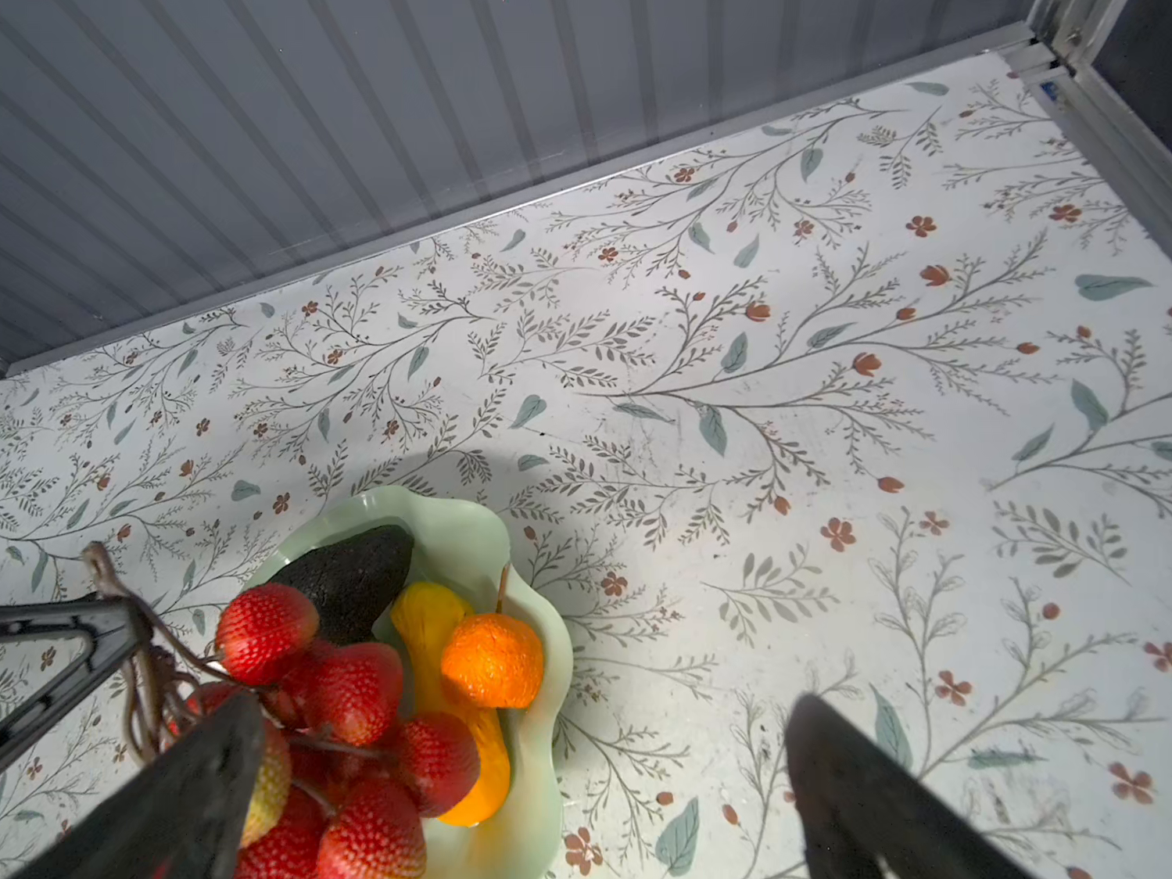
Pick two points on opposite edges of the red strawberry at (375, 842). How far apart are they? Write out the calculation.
Physical size ≈ 3.5 cm
Opposite edges: (321, 842), (424, 842)
Apparent size = 424 − 321 = 103 px
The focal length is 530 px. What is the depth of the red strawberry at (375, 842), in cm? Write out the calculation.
Distance = focal length × physical size / apparent size = 530 × 3.5 / 103 = 18.0 cm
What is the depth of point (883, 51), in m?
0.433
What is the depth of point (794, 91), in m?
0.458
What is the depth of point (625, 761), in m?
0.279
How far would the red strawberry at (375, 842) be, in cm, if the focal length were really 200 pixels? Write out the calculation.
Distance = focal length × physical size / apparent size = 200 × 3.5 / 103 = 6.8 cm
